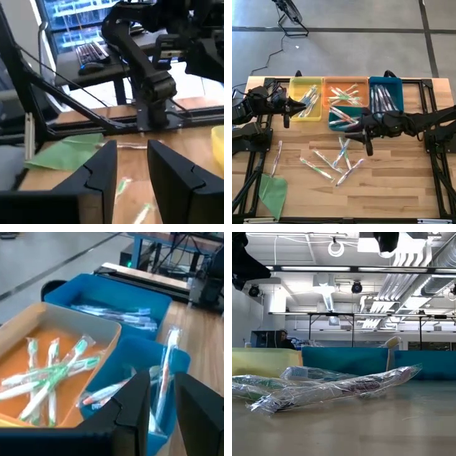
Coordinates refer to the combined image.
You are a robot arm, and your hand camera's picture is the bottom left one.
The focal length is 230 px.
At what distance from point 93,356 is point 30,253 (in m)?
3.45

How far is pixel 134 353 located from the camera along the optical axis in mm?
443

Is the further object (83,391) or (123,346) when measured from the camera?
(123,346)

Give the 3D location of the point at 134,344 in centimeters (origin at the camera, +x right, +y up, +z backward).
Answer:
(4.3, -0.1, -43.5)

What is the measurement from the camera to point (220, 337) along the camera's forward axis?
1.884ft

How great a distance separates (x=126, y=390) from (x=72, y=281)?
558mm

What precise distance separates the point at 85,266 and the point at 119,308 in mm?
2854

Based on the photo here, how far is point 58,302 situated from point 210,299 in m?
0.44

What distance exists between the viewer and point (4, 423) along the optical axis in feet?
0.91

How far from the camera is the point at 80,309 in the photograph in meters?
0.59

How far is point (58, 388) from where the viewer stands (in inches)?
15.69

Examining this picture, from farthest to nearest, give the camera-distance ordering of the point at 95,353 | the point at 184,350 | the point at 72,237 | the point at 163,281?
the point at 72,237
the point at 163,281
the point at 184,350
the point at 95,353

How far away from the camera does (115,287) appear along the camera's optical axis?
2.056 ft

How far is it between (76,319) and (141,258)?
5.117 feet

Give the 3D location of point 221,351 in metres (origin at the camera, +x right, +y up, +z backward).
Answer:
(0.260, -0.019, -0.526)

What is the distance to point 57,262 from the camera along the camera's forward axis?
3276mm

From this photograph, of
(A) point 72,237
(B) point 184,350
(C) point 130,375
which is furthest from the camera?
(A) point 72,237

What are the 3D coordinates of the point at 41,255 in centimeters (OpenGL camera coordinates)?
(-98.3, 125.3, -343.0)

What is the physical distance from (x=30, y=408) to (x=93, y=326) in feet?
0.66

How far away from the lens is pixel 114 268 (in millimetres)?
860

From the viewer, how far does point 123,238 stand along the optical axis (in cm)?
478.3

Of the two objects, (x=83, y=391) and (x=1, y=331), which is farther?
(x=1, y=331)

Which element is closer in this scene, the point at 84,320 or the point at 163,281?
the point at 84,320
